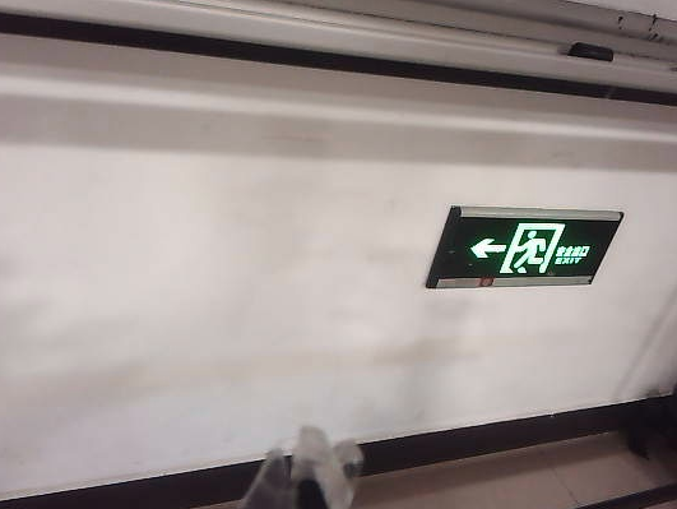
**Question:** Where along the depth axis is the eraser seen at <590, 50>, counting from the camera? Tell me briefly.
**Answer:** The depth of the eraser seen at <590, 50> is 45.2 cm.

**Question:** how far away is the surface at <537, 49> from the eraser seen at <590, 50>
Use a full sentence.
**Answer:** The real-world distance between the eraser seen at <590, 50> and the surface at <537, 49> is approximately 4.2 cm.

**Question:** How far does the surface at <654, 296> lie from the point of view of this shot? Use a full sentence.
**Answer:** The camera is separated from the surface at <654, 296> by 129.5 cm.

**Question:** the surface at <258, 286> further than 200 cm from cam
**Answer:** no

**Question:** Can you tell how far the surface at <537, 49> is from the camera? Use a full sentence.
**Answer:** Looking through the camera, the surface at <537, 49> is about 45.3 cm away.

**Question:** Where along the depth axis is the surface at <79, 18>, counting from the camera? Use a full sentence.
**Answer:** In camera coordinates, the surface at <79, 18> has a depth of 32.1 cm.

